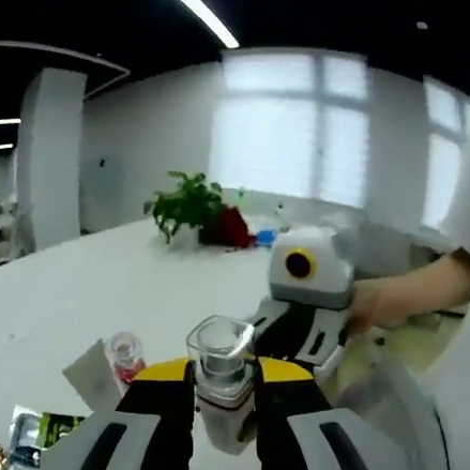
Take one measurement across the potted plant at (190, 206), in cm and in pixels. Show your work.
Actual size: about 45.4 cm
Edges: (144, 204), (238, 210)
Size in pixels = sqrt((238 - 144)^2 + (210 - 204)^2) = 94 px
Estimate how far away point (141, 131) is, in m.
2.609
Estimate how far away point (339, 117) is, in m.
1.796
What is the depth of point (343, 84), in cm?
163.6
